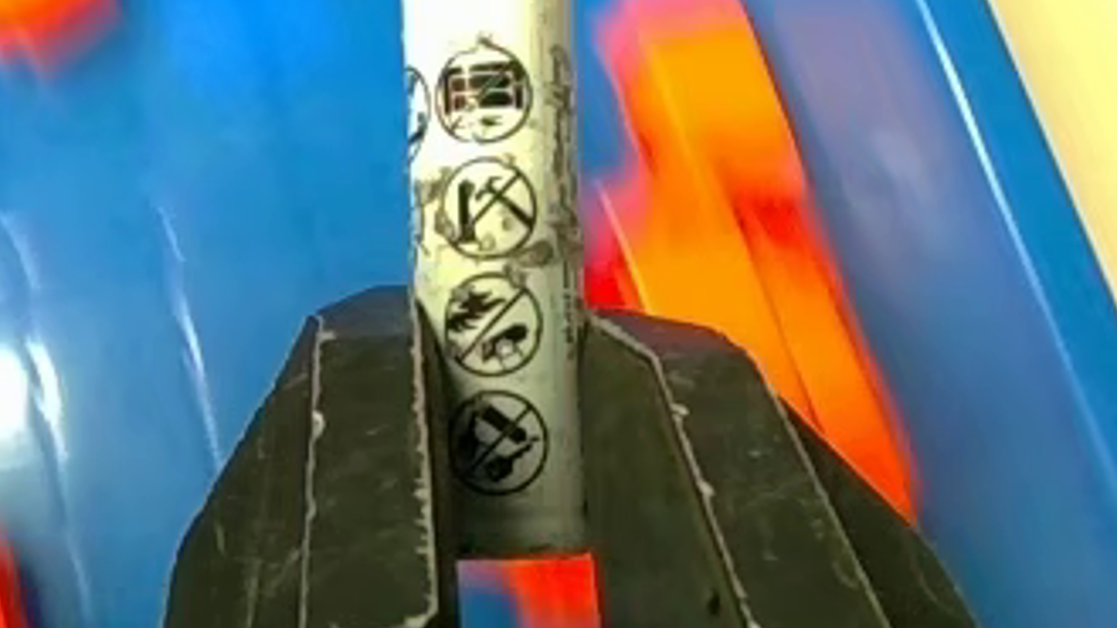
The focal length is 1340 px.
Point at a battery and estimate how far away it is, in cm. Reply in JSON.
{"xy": [493, 161], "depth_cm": 10.6}
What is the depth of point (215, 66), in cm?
22.8
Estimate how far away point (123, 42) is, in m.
0.229
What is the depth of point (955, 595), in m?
0.069
